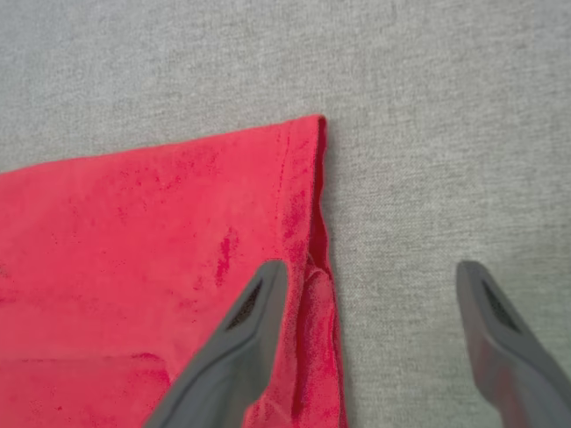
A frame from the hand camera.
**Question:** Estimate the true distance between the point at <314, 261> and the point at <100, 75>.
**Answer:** about 15.2 cm

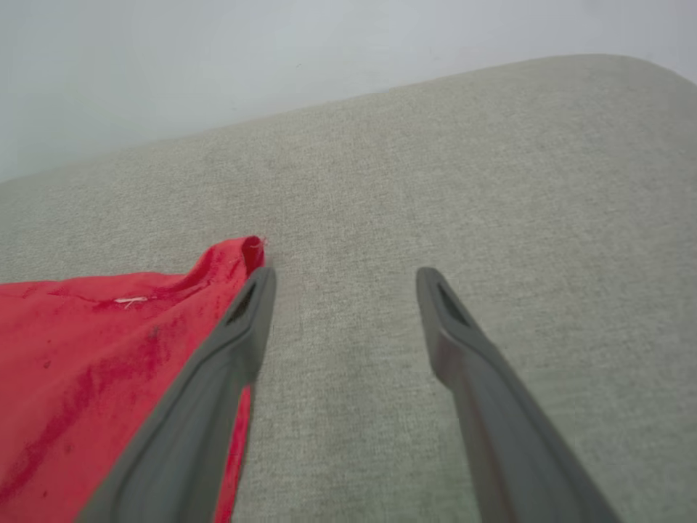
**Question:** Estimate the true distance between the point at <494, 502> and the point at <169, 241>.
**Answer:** about 22.2 cm

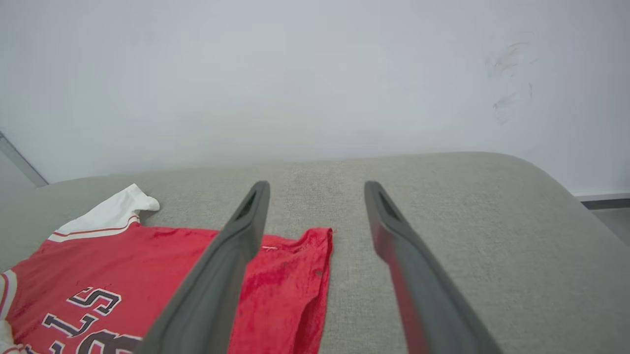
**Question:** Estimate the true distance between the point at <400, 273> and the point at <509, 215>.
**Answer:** about 31.8 cm

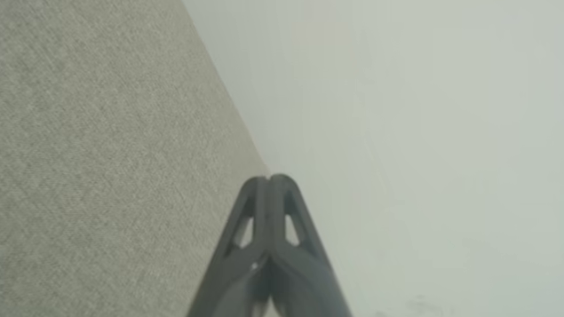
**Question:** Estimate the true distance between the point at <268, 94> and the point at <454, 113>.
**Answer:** about 27.1 cm

